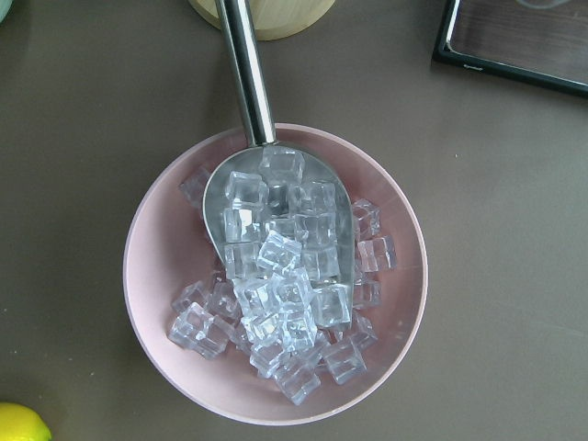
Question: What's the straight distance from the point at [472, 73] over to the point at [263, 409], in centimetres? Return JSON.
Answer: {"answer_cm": 31.7}

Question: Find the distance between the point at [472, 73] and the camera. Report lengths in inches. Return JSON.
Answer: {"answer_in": 14.2}

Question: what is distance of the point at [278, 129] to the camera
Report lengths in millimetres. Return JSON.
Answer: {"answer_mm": 272}

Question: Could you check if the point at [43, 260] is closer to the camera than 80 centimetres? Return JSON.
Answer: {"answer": true}

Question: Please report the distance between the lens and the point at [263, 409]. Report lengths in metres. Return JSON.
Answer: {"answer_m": 0.293}

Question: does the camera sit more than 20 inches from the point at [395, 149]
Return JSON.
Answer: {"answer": false}

